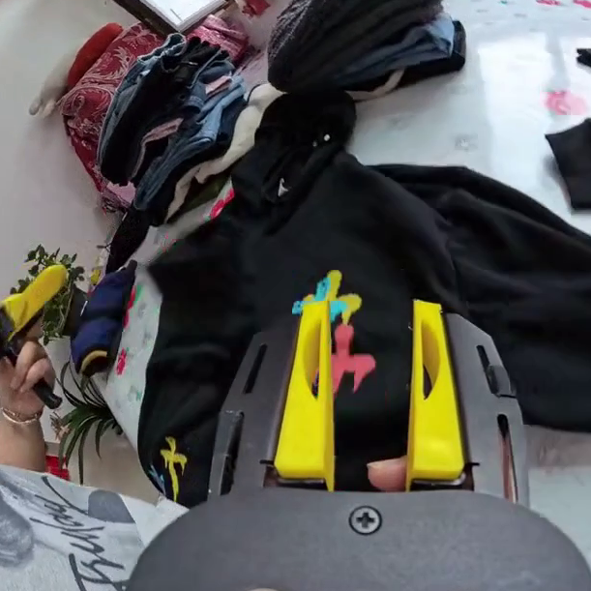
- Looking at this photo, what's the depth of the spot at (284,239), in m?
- I'd say 0.375 meters.
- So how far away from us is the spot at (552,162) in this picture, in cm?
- That's 18.8 centimeters.
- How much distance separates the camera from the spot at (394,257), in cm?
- It's about 24.9 centimeters away.
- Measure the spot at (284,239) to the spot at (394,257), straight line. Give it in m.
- I'd say 0.172 meters.
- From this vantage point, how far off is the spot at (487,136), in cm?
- Approximately 24.8 centimeters.
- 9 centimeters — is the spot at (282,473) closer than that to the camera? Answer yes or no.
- yes
